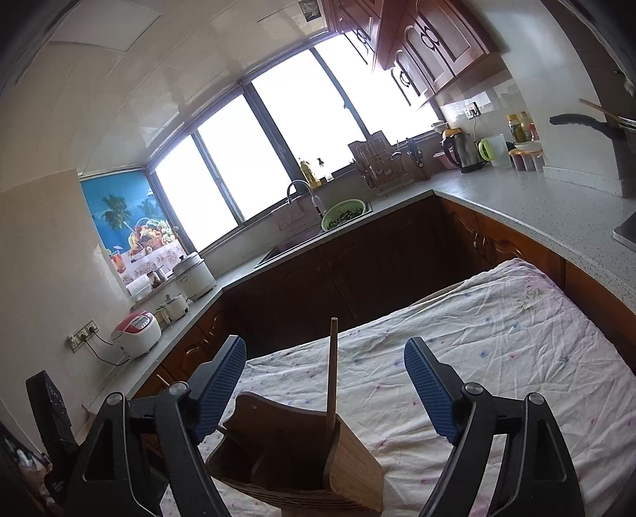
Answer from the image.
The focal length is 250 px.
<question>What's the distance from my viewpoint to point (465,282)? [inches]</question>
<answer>17.6in</answer>
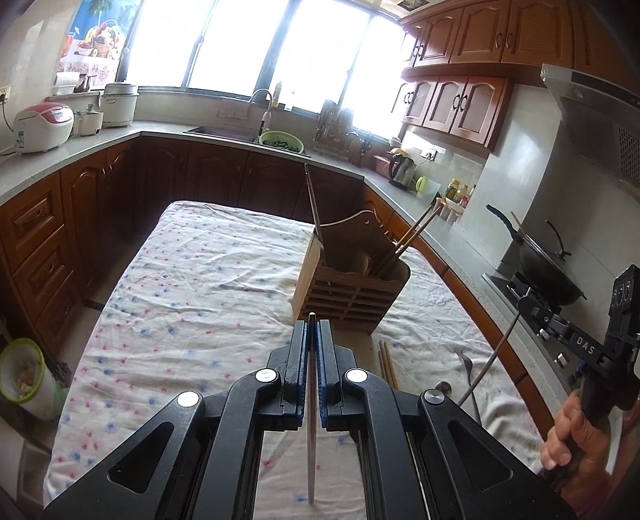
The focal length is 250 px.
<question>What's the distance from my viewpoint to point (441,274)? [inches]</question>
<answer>32.0in</answer>
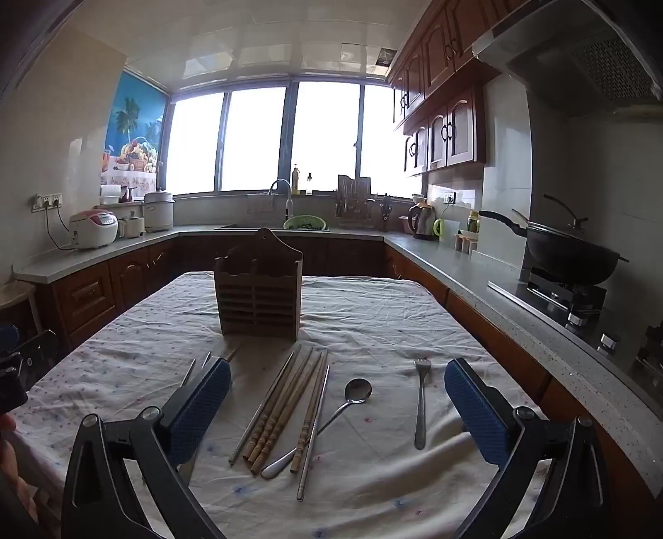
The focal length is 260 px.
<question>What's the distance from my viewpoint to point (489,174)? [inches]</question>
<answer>35.4in</answer>
